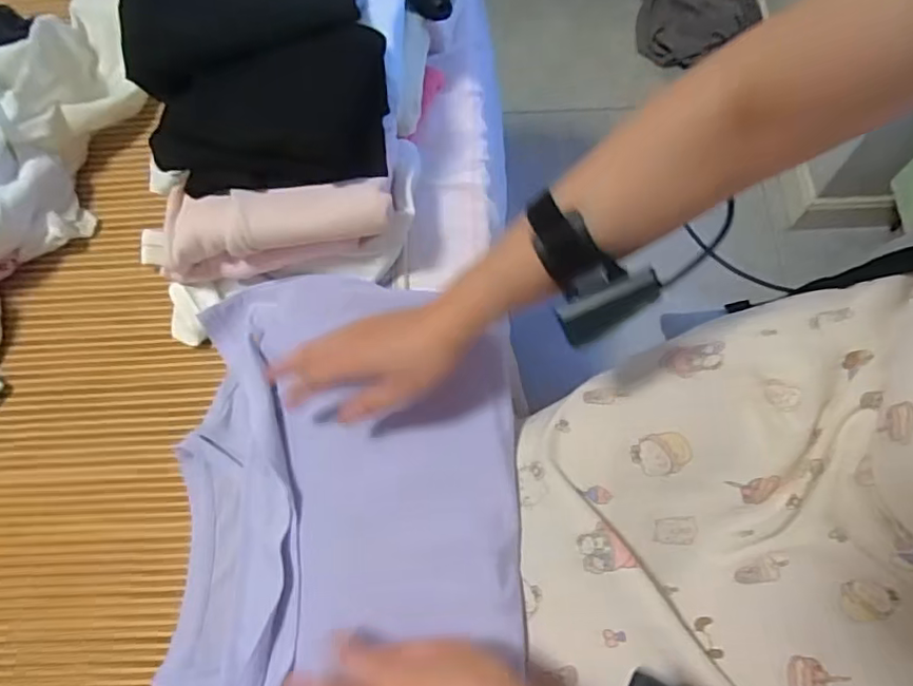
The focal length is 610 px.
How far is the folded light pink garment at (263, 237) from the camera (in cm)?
54.4
